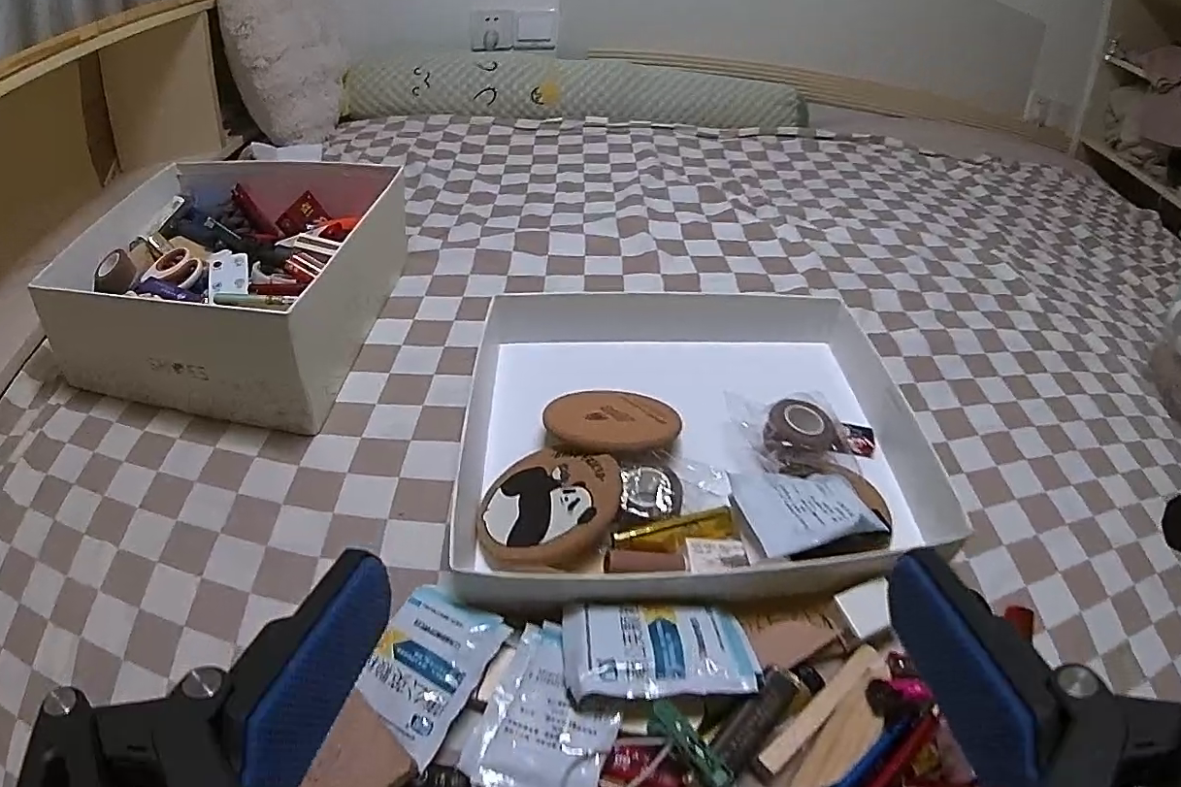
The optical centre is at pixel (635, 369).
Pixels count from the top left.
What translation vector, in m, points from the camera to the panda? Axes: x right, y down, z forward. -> -0.061, 0.075, 0.360
